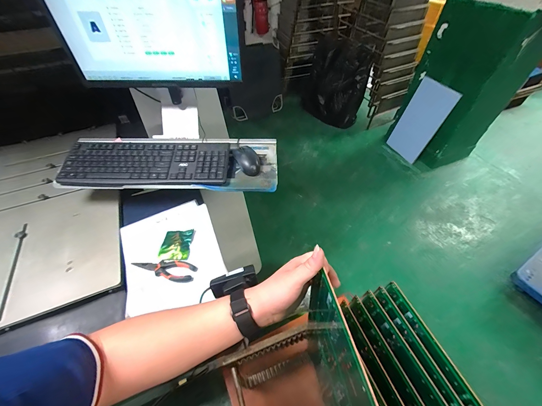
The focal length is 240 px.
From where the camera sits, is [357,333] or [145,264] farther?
[145,264]

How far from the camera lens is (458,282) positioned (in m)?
1.438

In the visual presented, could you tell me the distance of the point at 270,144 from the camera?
2.418 ft

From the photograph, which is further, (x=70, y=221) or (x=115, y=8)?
(x=70, y=221)

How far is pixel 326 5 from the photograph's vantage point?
2073 millimetres

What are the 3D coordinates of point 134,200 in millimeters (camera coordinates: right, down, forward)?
(-417, -8, 738)

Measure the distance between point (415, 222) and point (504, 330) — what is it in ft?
2.381

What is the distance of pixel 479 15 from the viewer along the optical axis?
1435 mm

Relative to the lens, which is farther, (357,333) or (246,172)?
(246,172)

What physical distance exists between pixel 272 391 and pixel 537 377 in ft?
4.590

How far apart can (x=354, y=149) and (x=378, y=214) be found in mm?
745

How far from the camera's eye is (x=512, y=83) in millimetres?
1541

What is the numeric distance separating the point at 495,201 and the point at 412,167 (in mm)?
621

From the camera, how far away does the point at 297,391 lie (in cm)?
72.1

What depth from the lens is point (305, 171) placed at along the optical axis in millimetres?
2069

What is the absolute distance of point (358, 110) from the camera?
2.356 m

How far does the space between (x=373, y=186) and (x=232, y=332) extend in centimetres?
186.1

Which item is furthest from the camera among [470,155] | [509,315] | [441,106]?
[470,155]

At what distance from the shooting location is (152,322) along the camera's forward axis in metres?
0.316

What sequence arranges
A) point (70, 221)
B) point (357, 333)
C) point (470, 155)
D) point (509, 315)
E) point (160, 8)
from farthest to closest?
1. point (470, 155)
2. point (509, 315)
3. point (70, 221)
4. point (160, 8)
5. point (357, 333)

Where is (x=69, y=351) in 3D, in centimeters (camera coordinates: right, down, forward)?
(-21.9, 16.1, 26.2)

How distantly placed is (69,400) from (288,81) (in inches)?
108.39

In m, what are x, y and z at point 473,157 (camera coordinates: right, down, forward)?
(1.762, -0.398, 2.101)
